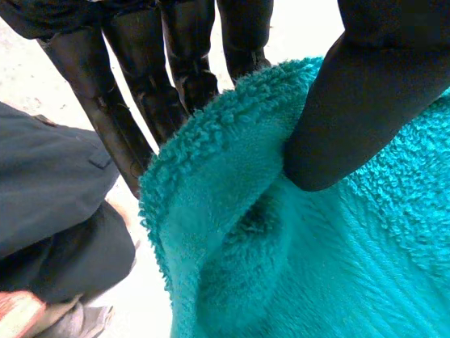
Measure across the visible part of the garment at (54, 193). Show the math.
Actual size ≈ 13.5 cm
Opposite edges: (54, 127), (54, 302)
Size in the image = 302 − 127 = 175 px
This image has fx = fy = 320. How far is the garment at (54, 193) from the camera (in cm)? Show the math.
Distance from the camera = focal length × actual size / size in the image = 320 × 13.5 / 175 = 24.7 cm
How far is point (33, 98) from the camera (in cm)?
46.8
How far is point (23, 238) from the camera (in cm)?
18.8
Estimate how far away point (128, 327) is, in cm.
22.2
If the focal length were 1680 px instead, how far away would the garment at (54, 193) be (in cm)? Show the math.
Distance from the camera = focal length × actual size / size in the image = 1680 × 13.5 / 175 = 129.6 cm
